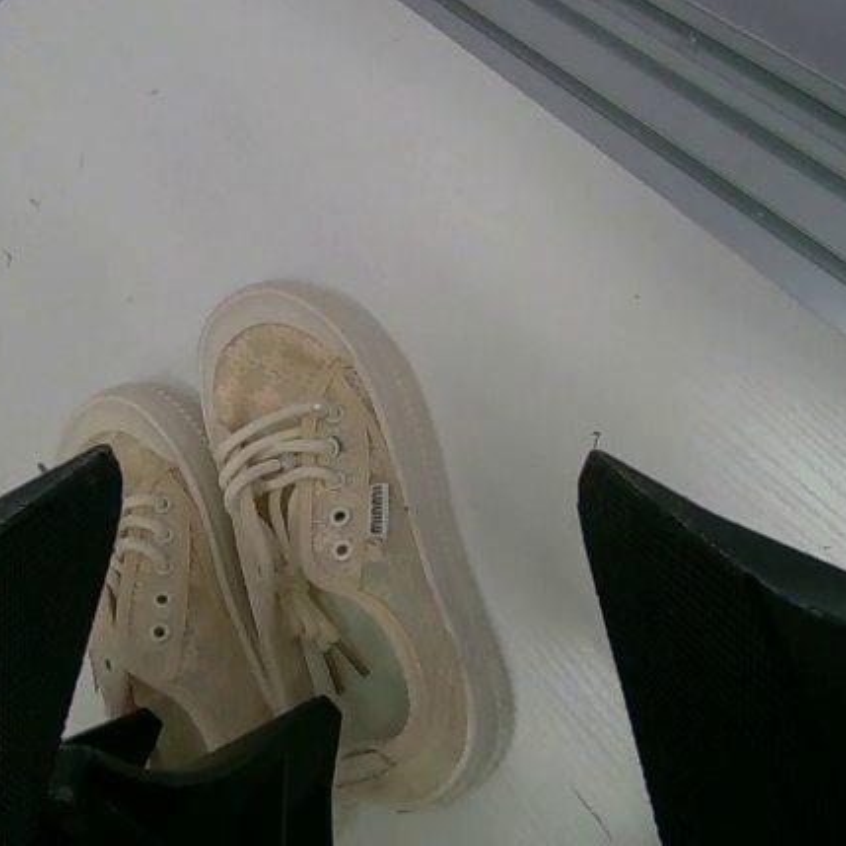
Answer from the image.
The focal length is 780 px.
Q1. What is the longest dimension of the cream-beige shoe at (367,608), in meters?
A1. about 0.226 m

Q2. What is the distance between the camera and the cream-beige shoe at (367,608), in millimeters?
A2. about 286 mm

